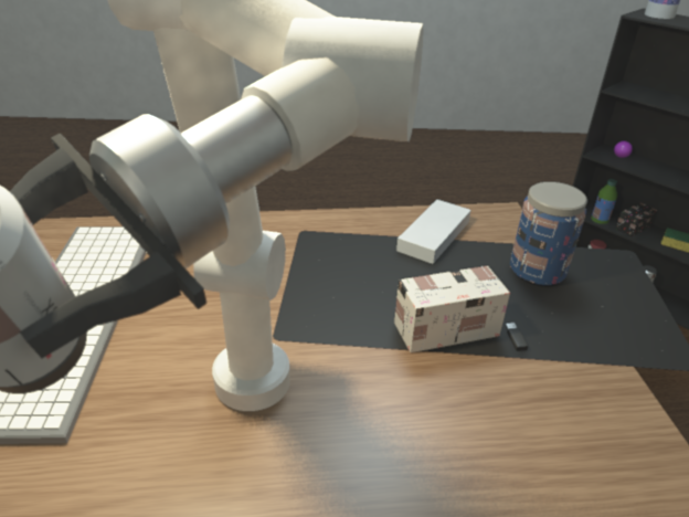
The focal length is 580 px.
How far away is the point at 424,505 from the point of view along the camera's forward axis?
1.959ft

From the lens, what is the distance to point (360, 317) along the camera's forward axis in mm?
833

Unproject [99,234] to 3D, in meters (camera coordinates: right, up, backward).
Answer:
(-0.404, 0.039, -0.960)

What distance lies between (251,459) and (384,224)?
522mm

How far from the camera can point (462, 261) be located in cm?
95.4

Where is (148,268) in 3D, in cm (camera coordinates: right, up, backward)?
(-9.1, -0.5, -27.1)

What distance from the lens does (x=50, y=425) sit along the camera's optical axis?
0.64 meters

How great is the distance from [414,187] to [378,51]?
8.591 feet

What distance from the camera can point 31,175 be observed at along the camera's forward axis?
0.29m

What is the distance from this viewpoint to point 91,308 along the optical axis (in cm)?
26.2

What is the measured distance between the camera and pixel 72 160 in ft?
0.99

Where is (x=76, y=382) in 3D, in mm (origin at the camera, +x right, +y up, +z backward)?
(-322, -149, -696)

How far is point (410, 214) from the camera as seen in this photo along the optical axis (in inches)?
42.19

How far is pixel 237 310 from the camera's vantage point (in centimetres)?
62.2

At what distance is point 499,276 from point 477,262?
0.154 ft
